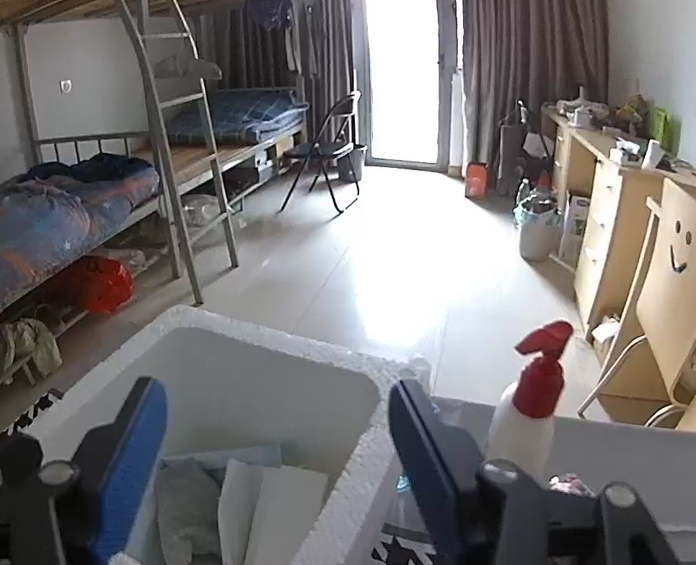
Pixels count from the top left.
**Length of the straight line joining point (337, 171) and point (74, 272) in metres? Digits only.**
2.17

**Which object lies further away from the lens, point (74, 272) or point (446, 39)?**
point (446, 39)

**Could you estimate how far point (337, 171) is from the camera in metres? Digits only.**
3.31

**Which one is more distant from the lens: point (433, 100) or point (110, 161)?**
point (433, 100)

**Distance of point (451, 17) from the lens in metres? Digits only.**
3.05

**What is the depth value of point (322, 279) in metres? Digits only.**
2.13

